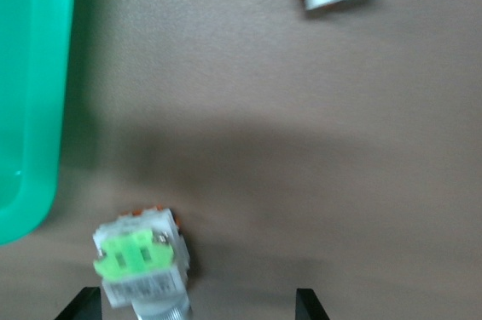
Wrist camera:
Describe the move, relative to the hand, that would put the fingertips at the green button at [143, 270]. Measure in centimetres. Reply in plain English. 2.5 centimeters to the left, 1.7 centimeters up and 0.9 centimeters back, relative to the hand.
